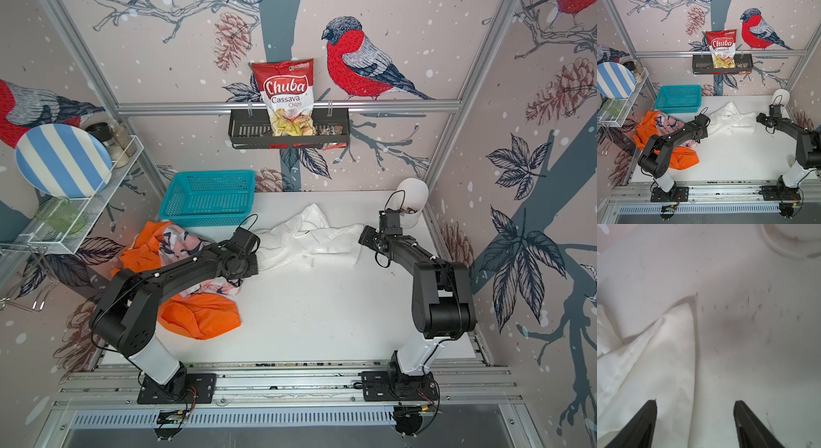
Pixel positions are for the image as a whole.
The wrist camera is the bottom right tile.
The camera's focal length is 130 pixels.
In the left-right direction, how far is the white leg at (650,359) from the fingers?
Looks like 6.4 cm to the left.
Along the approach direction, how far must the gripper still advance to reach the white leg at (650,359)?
Something like 8.3 cm.
